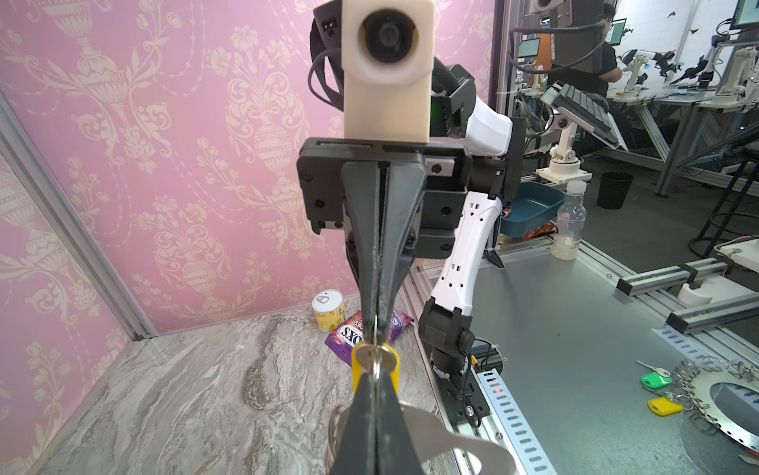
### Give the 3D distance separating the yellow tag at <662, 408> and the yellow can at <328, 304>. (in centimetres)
around 61.2 centimetres

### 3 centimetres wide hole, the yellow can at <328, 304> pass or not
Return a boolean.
false

